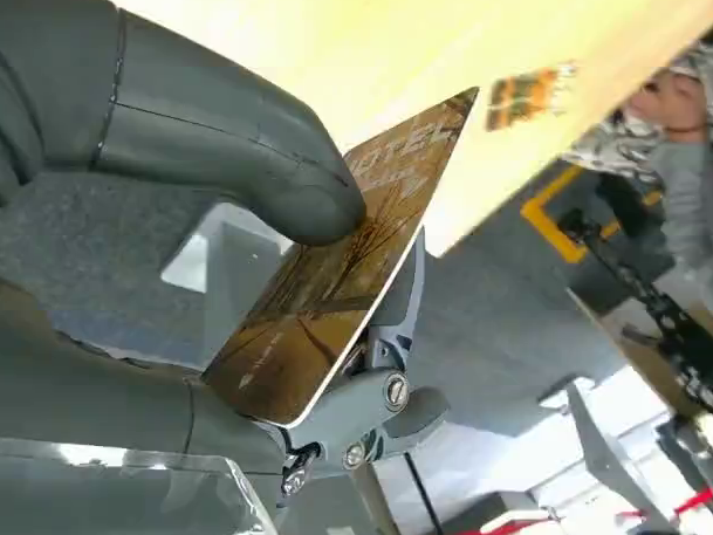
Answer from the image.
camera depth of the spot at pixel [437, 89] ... 17.3 inches
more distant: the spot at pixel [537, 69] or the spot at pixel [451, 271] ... The spot at pixel [451, 271]
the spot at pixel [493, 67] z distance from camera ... 17.5 inches
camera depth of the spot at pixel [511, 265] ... 79.9 inches
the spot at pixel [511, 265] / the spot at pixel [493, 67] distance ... 65.7 inches
